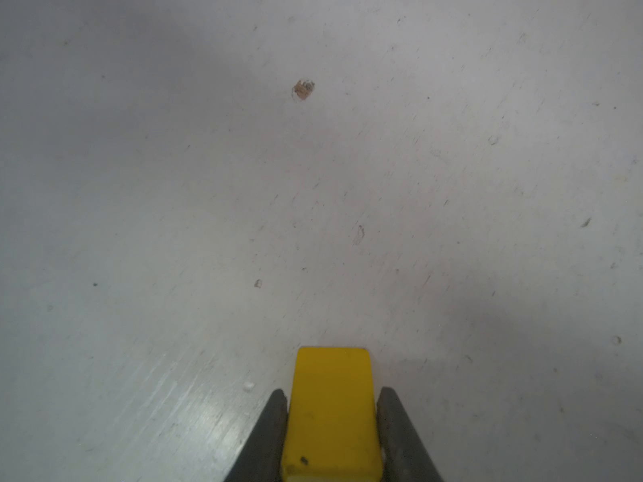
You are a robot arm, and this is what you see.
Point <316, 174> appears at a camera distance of 12.6 centimetres.
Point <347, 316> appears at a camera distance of 10.9 centimetres.
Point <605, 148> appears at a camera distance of 12.1 centimetres.
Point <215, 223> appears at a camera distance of 12.3 centimetres.
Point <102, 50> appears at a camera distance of 15.2 centimetres.
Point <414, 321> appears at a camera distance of 10.7 centimetres.
